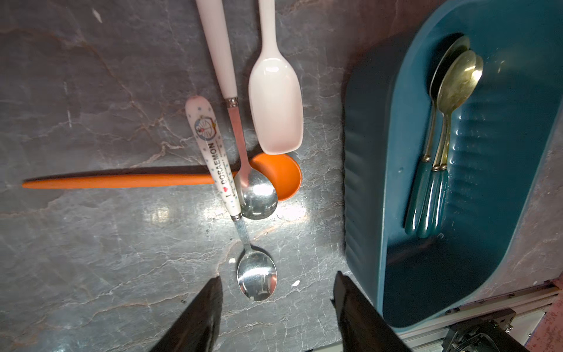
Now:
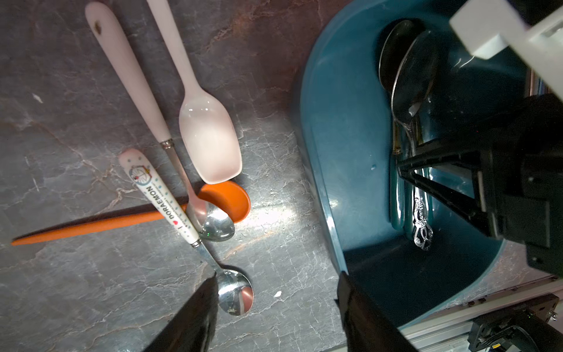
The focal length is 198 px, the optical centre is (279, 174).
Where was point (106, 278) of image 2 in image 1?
[125, 244]
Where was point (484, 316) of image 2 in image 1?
[458, 323]
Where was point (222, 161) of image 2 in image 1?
[285, 131]
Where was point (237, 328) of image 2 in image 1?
[250, 316]
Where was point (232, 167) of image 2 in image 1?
[293, 140]
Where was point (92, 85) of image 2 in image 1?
[163, 17]
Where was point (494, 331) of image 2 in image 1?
[465, 337]
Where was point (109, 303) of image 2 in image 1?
[121, 274]
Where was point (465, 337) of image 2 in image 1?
[440, 342]
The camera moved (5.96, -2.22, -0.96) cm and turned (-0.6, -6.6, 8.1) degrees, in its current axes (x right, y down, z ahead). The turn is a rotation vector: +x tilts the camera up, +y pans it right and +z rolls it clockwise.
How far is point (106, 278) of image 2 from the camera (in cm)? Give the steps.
Same point in image 1: (125, 244)
Lens distortion: small, but non-square pixels can throw off triangulation
Depth ≈ 17.1 cm
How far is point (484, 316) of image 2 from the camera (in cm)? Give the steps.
Same point in image 1: (458, 323)
Lens distortion: small, but non-square pixels can throw off triangulation
Depth ≈ 34.6 cm
